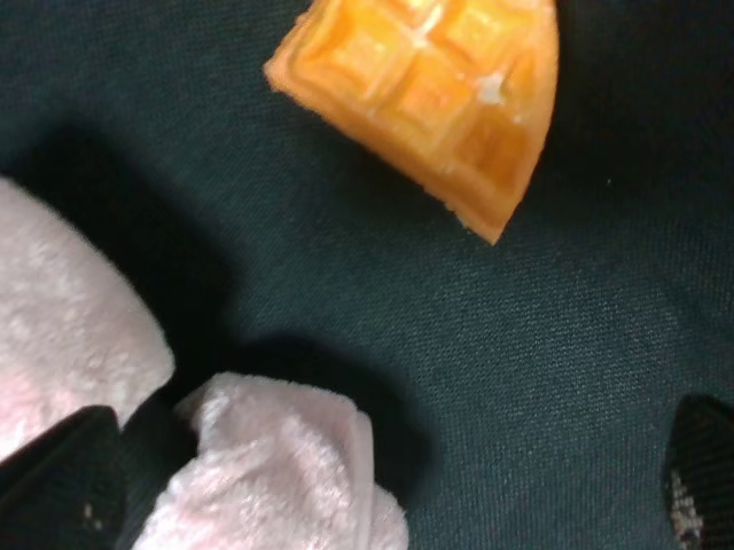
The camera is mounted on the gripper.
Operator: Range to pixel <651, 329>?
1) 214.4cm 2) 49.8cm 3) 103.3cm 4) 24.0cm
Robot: 4)
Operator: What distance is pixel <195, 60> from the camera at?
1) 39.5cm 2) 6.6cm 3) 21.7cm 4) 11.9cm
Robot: 3)
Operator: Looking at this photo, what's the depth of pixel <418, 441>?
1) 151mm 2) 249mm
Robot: 2)
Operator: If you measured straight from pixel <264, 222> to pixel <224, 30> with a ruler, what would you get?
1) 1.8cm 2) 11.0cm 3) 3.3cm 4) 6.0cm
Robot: 4)
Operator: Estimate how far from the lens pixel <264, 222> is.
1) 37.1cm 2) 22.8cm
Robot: 2)
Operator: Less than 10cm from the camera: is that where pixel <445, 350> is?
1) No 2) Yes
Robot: 1)
